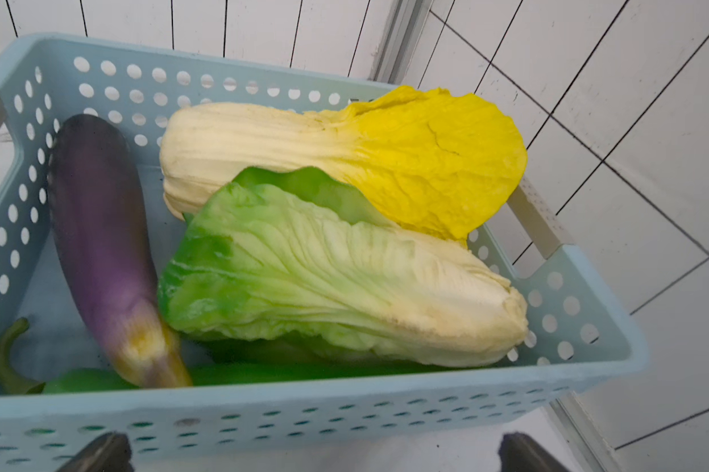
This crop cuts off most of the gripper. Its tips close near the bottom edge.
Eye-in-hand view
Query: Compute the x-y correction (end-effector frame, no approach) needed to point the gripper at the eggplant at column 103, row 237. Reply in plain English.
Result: 0.098 m to the left and 0.009 m up in the tool frame.
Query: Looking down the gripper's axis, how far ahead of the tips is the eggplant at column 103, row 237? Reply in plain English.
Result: 0.093 m along the approach axis.
